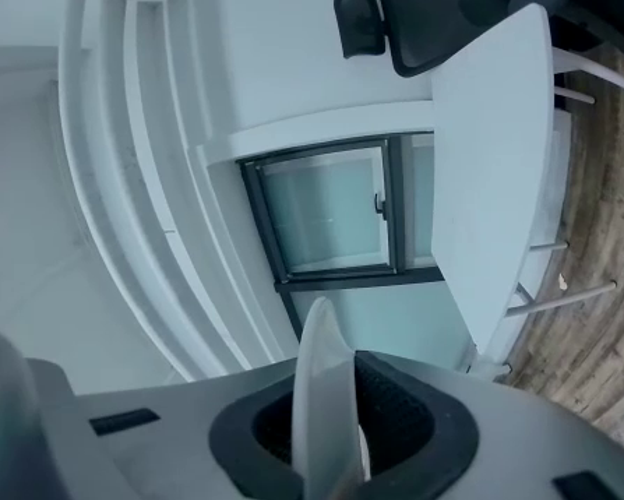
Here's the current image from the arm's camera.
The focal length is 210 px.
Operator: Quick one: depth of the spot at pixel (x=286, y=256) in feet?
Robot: 5.0
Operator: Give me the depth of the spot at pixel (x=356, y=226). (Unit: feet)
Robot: 4.3
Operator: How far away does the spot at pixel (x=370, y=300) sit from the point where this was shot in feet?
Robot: 5.1
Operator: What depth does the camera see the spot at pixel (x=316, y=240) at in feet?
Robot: 4.7
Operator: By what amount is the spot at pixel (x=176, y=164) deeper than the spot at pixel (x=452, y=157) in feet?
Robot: 1.6
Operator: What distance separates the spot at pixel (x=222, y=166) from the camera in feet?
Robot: 3.6
